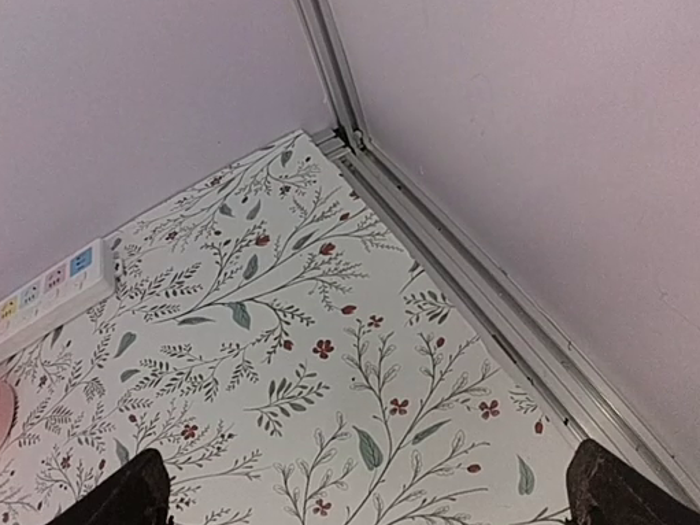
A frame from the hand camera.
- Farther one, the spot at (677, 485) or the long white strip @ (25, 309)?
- I think the long white strip @ (25, 309).
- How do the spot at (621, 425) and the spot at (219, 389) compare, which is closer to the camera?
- The spot at (621, 425) is closer.
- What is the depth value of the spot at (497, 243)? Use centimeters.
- About 38.2cm from the camera.
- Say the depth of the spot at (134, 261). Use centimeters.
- Close to 50.2cm.
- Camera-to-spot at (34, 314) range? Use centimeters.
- Roughly 44.6cm from the viewpoint.
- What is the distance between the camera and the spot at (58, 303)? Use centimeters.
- 44.8cm from the camera.
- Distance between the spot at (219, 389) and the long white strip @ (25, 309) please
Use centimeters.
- It's about 29.3cm.
